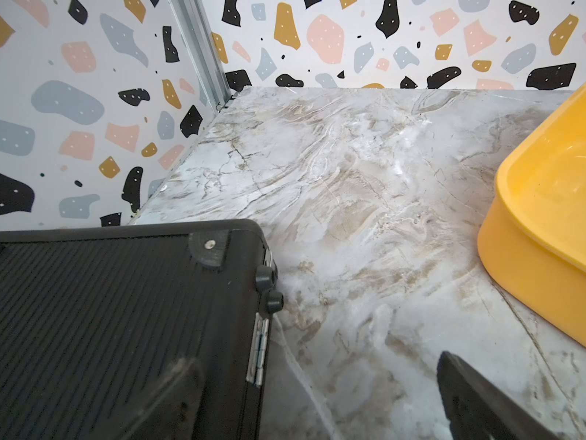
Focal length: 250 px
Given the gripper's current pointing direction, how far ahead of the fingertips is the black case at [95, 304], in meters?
0.03 m.
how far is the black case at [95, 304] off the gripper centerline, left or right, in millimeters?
115 mm left.
